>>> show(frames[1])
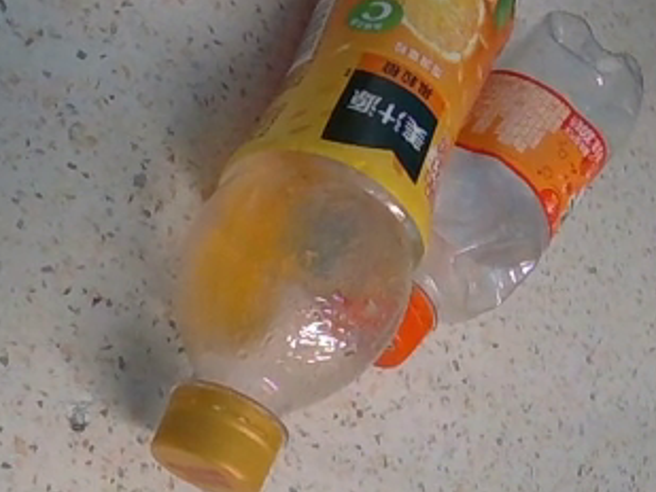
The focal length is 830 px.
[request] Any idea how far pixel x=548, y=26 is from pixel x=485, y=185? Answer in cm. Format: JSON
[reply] {"value_cm": 8.0}
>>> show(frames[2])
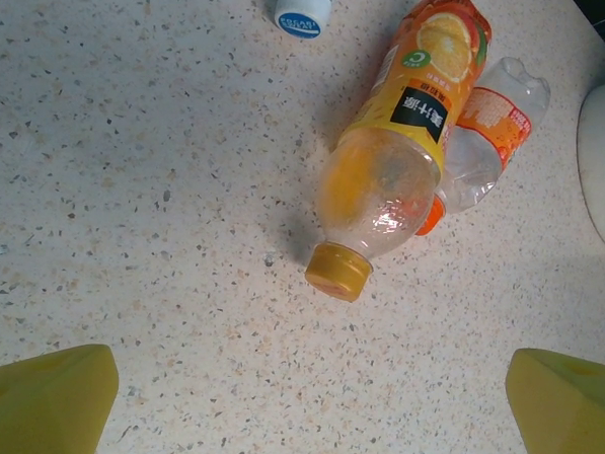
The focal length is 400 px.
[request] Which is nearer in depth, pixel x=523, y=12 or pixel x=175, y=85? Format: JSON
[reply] {"value": "pixel x=175, y=85"}
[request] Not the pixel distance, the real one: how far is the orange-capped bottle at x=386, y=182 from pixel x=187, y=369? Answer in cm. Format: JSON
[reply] {"value_cm": 13.1}
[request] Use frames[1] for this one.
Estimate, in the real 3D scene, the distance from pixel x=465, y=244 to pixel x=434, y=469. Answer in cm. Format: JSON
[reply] {"value_cm": 9.3}
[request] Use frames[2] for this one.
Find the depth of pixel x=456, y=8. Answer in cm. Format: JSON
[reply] {"value_cm": 23.8}
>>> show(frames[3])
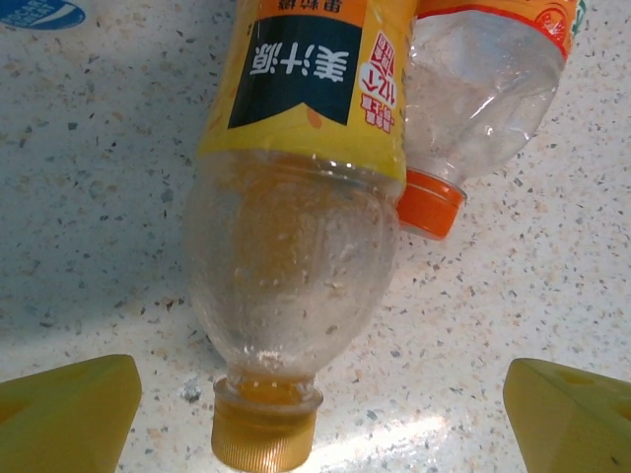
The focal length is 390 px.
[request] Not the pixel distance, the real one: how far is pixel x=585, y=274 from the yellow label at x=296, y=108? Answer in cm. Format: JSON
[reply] {"value_cm": 17.4}
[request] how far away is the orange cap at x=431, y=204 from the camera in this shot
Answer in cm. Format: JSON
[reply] {"value_cm": 13.0}
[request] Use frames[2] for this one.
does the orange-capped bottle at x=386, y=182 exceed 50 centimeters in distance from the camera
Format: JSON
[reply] {"value": false}
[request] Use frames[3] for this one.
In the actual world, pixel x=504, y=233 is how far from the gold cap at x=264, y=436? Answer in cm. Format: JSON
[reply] {"value_cm": 13.5}
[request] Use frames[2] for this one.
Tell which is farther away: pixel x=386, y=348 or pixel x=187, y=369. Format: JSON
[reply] {"value": "pixel x=386, y=348"}
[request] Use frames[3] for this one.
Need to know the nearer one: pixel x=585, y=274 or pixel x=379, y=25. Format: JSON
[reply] {"value": "pixel x=379, y=25"}
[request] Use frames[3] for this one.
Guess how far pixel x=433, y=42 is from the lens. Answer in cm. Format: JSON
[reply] {"value_cm": 12.4}
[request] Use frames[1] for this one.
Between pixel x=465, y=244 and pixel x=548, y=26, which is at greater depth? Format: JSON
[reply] {"value": "pixel x=548, y=26"}
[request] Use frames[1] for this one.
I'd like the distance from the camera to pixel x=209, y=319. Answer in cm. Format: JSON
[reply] {"value_cm": 20.8}
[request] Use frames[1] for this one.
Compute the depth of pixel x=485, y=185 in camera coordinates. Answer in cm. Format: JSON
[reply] {"value_cm": 28.1}
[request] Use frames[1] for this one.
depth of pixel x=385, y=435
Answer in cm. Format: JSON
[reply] {"value_cm": 29.6}
